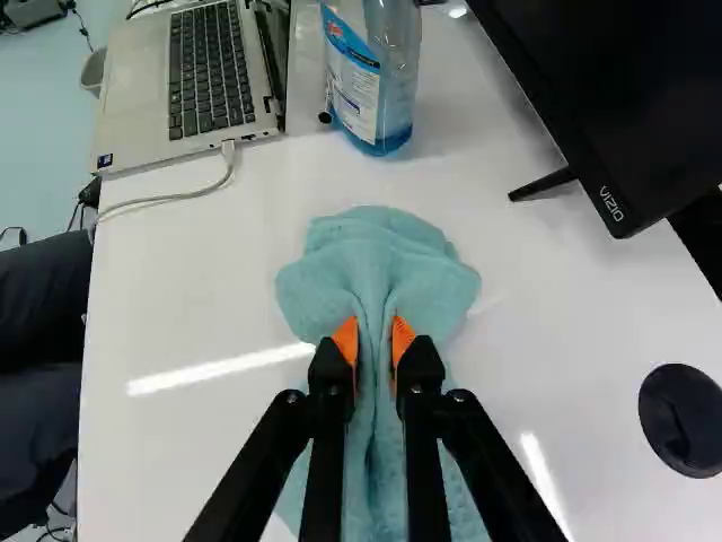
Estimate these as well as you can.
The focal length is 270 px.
What depth would a depth sensor at the camera report for the pale blue-green cloth towel at column 423, row 278? Measure in inches. -> In this image, the depth of the pale blue-green cloth towel at column 423, row 278 is roughly 7.9 inches.
Point column 282, row 72 is how far from the camera? Measure in inches. -> Along the camera's viewing axis, point column 282, row 72 is 13.6 inches out.
Say the depth of point column 123, row 244. Measure in inches. -> The camera sees point column 123, row 244 at a depth of 11.0 inches.
Please compare point column 382, row 175 and point column 146, row 398 and say which is nearer to the camera. -> Between point column 382, row 175 and point column 146, row 398, the one more in the foreground is point column 146, row 398.
Quick one: depth of point column 458, row 188? Measure in inches. -> From the viewpoint of this photo, point column 458, row 188 is 11.8 inches away.
